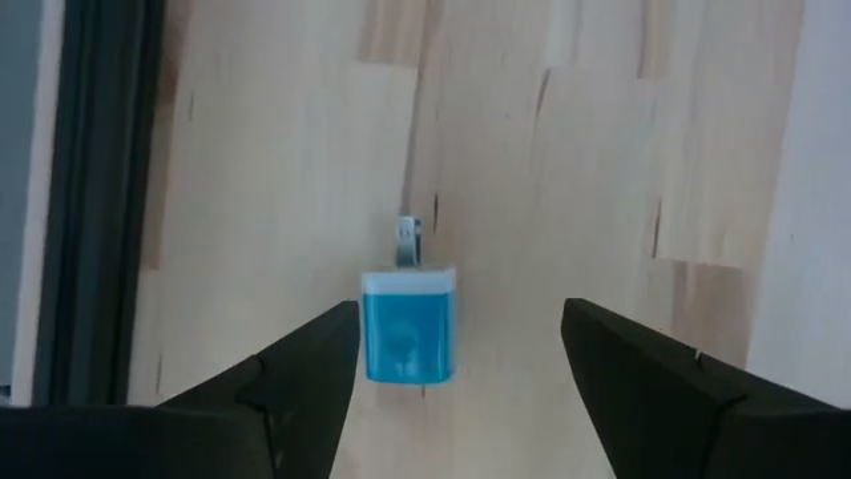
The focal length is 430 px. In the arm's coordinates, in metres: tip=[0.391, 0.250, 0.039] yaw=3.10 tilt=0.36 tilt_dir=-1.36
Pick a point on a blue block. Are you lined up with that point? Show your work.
Blue block: pixel (408, 294)
Where the gripper would land: (469, 296)
Error right in the picture ≈ -0.017 m
Error up in the picture ≈ 0.004 m
Picture right, in the arm's axes = (cos(yaw), sin(yaw)) = (cos(3.10), sin(3.10)) = (-0.999, 0.042)
Picture up, in the arm's axes = (-sin(yaw), cos(yaw)) = (-0.042, -0.999)
Move = error right × picture right + error up × picture up = -0.017 × (-0.999, 0.042) + 0.004 × (-0.042, -0.999) = (0.017, -0.005) m
Target = tip + move = (0.391, 0.250) + (0.017, -0.005) = (0.408, 0.245) m
Length of the move = √(0.017² + (-0.005)²) = 0.018 m
Lined up (within 0.02 m)? 0.018 < 0.02, so yes
